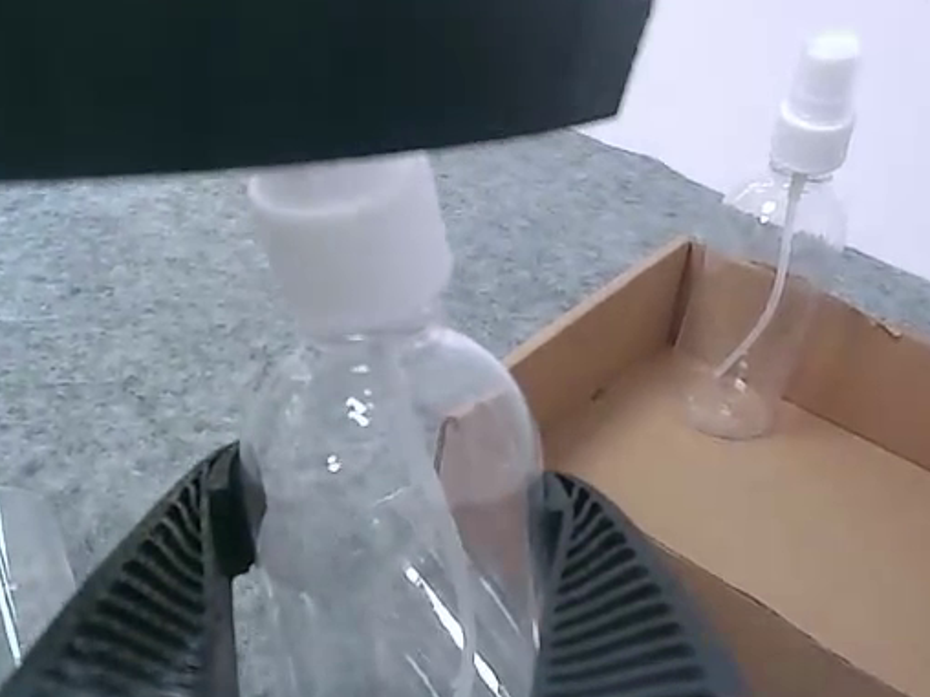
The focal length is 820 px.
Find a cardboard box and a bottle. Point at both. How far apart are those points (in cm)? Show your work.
Cardboard box: pixel (837, 540), depth: about 31.6 cm
Bottle: pixel (775, 242), depth: about 30.7 cm
Gap across the image: about 11.6 cm
Depth gap = 31.6 - 30.7 = 0.9 cm
Distance = sqrt(gap across the image^2 + depth gap^2) = sqrt(11.6^2 + 0.9^2) = 11.6 cm
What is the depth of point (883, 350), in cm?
33.1
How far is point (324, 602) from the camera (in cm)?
11.6
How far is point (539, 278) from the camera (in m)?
0.464
